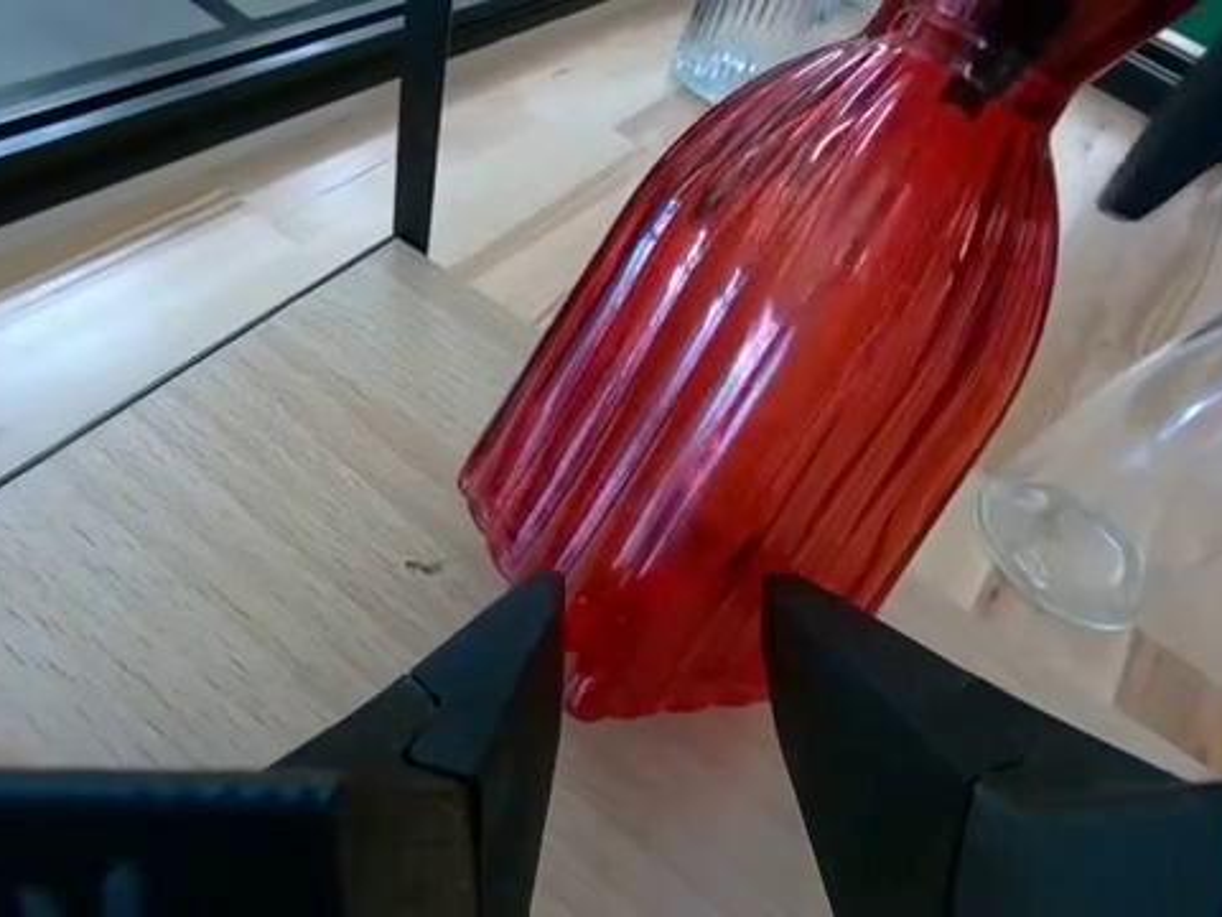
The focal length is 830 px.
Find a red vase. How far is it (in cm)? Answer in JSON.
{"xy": [744, 421], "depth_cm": 10.1}
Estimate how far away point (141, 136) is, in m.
0.253
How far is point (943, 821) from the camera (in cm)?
6.3
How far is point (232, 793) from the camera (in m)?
0.034
